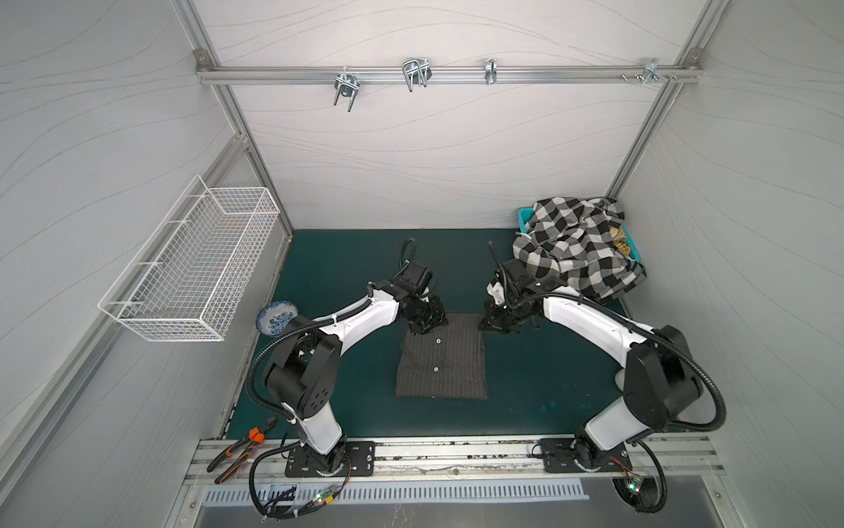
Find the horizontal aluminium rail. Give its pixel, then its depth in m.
(634, 73), 0.819 m
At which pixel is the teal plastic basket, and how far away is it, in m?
(524, 214), 1.169 m
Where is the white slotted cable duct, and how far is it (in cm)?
(578, 490), 71.8 cm
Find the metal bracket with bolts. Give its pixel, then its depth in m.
(649, 72), 0.792 m
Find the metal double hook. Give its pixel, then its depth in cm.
(415, 71), 79.2 cm
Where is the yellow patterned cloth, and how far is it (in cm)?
(617, 234), 108.0 cm
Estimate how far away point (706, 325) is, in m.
0.78
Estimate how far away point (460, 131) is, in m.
0.97
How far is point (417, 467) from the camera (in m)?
0.74
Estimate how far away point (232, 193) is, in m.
0.78
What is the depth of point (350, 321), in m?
0.54
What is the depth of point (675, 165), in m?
0.88
